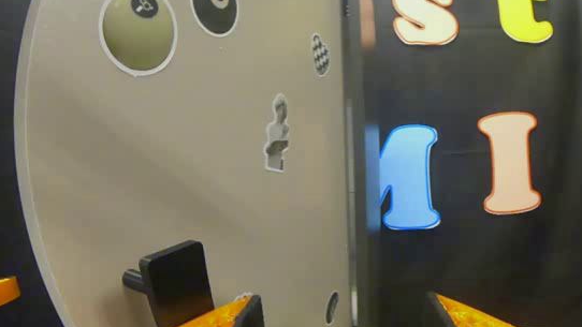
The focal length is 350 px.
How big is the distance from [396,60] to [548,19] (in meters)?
0.51

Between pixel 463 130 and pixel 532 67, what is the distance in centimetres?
30.3

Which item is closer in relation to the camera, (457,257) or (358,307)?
(358,307)

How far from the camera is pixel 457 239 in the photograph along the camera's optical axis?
806 millimetres

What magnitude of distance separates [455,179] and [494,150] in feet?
0.45

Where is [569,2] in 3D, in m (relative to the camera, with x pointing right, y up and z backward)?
(0.831, 0.573, -0.681)

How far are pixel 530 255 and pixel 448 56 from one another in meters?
0.67

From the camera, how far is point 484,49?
786 millimetres

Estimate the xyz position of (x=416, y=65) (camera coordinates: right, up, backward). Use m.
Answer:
(0.326, 0.297, -0.833)

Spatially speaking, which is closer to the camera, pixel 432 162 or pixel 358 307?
pixel 358 307

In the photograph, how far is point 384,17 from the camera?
842 millimetres

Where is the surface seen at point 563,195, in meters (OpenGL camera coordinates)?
(0.712, -0.103, -0.696)

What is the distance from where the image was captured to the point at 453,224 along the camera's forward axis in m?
0.81

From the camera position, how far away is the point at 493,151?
2.552 feet

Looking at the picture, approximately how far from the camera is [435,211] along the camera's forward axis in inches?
32.46

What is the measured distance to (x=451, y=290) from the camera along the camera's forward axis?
2.660 feet

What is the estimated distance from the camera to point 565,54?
697 millimetres

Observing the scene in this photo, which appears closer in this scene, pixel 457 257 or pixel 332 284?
pixel 332 284

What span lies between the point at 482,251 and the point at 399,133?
1.405 feet

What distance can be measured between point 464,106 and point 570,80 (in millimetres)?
344

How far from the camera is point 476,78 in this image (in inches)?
31.26
